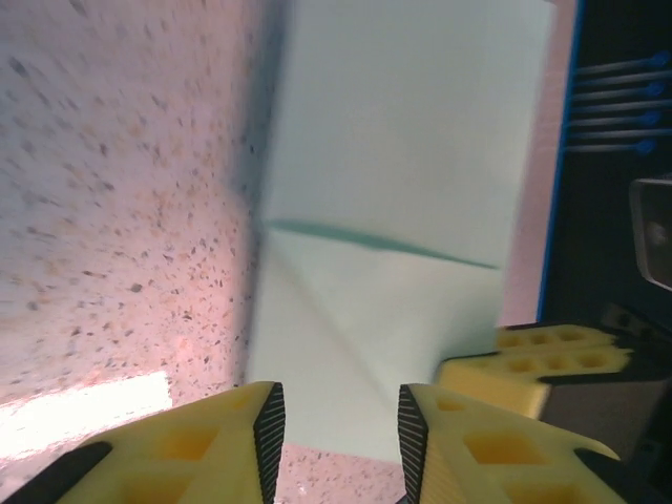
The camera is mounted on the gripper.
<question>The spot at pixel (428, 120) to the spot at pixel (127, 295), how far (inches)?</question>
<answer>5.1 inches</answer>
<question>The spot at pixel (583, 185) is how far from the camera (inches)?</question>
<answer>22.8 inches</answer>
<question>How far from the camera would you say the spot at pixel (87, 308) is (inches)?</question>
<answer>5.3 inches</answer>
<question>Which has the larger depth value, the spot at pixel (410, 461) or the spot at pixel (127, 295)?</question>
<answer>the spot at pixel (127, 295)</answer>
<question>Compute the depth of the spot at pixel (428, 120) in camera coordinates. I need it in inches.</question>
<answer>6.3 inches</answer>
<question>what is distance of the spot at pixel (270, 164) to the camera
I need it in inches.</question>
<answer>7.2 inches</answer>
